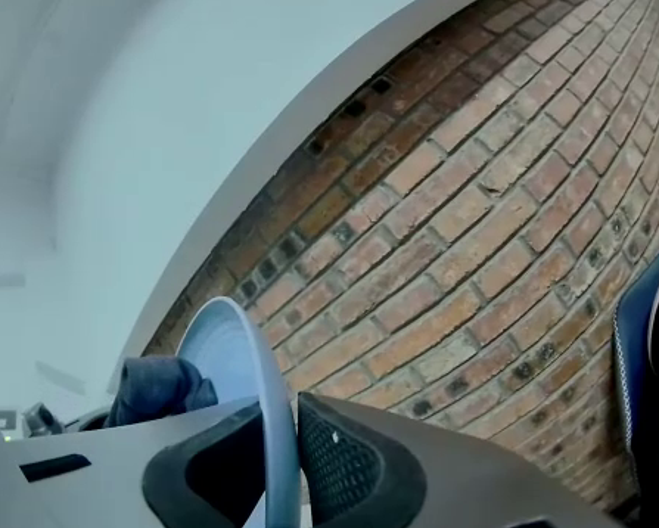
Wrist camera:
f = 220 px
Query: What's the z-distance of the brick wall at pixel (473,205) from the camera? I need it in centimetres. Digits only.
Result: 36.4
Query: How far into the scene is the surface at (295,105), counting from the camera? I need it in centimetres. Digits only.
Result: 30.9
Query: From where this photo was taken, how far away is the surface at (114,316)? I need it in centimetres. Digits only.
Result: 43.2
Query: What depth would a depth sensor at the camera report for the surface at (453,143)? I need it in centimetres. Digits only.
Result: 37.3
Query: What's the camera's distance to the surface at (167,186)? I need it in centimetres. Digits only.
Result: 36.2
